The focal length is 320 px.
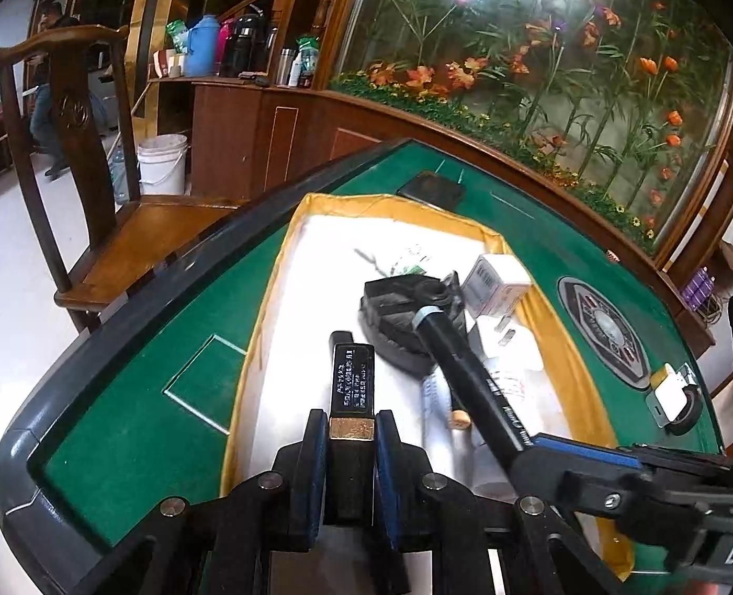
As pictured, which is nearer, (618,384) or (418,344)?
(418,344)

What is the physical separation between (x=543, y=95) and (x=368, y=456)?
4.896 ft

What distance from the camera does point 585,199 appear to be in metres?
1.15

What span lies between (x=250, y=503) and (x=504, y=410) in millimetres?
91

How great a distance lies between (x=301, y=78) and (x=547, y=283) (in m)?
1.40

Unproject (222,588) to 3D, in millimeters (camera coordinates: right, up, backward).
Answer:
(-26, -52, -36)

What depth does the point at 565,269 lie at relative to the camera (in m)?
0.42

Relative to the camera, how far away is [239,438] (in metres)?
0.11

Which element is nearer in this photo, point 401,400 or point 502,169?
point 401,400

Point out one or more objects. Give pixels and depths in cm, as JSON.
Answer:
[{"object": "slim black tube", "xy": [351, 387], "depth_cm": 11.7}, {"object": "green felt table", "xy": [143, 392], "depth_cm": 12.7}]

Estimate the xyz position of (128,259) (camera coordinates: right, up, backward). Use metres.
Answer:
(-0.488, 0.096, -0.530)

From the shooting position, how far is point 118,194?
54.55 inches

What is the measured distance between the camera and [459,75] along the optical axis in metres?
1.05

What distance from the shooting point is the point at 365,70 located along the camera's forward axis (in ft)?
3.87

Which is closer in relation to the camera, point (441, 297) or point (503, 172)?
point (441, 297)

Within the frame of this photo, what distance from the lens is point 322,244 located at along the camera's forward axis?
0.24 meters

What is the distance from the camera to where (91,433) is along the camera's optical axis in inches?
3.95

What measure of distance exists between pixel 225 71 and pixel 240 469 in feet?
5.49
